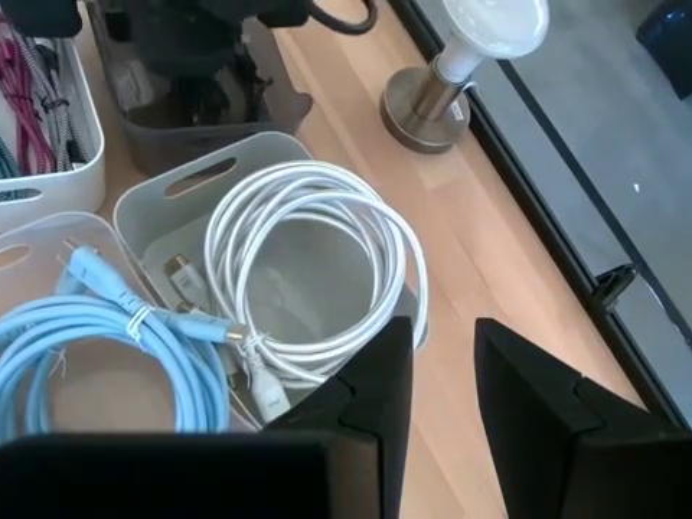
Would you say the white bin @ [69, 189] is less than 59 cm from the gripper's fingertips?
Yes.
